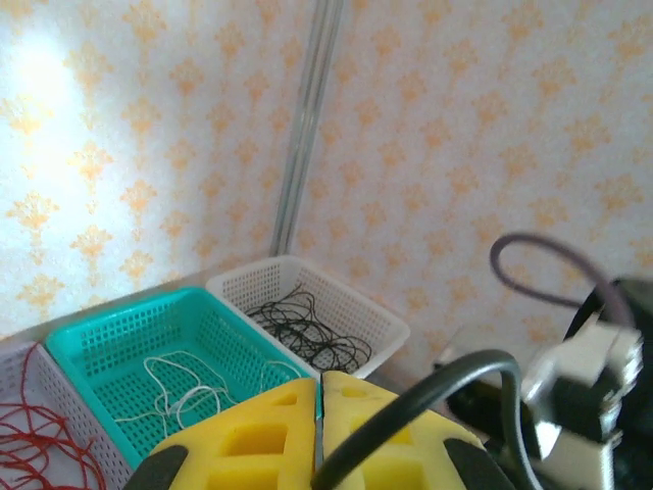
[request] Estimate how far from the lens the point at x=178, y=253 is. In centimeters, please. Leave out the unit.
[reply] 73.7
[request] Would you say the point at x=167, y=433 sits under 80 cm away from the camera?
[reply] Yes
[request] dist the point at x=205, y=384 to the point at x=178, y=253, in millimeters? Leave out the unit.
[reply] 238
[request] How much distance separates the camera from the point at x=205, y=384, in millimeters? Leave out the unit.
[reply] 675
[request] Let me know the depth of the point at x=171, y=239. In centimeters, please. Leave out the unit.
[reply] 71.1
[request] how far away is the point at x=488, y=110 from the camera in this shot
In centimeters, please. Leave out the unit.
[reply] 63.6
